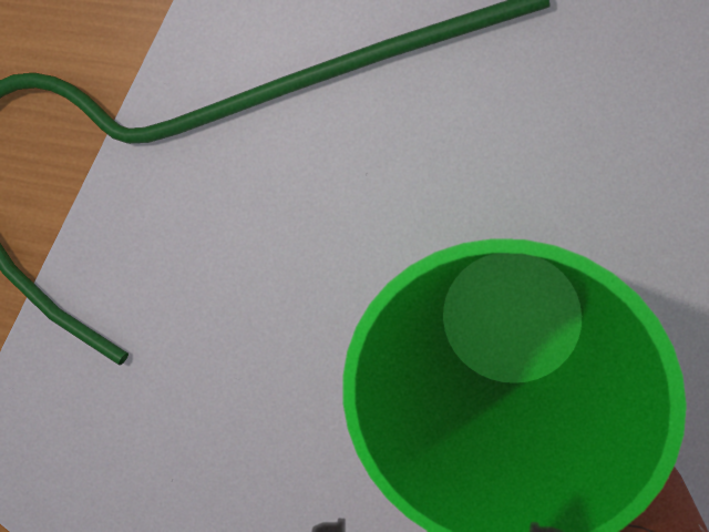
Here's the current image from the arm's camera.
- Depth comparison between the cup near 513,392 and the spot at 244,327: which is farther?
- The spot at 244,327
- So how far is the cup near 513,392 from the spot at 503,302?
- 3.1 cm
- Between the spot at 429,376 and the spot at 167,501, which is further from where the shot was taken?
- The spot at 167,501
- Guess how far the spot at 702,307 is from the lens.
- 20.8 cm
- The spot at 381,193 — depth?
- 22.8 cm
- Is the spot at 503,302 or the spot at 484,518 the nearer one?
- The spot at 484,518
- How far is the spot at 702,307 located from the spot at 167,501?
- 21.9 cm
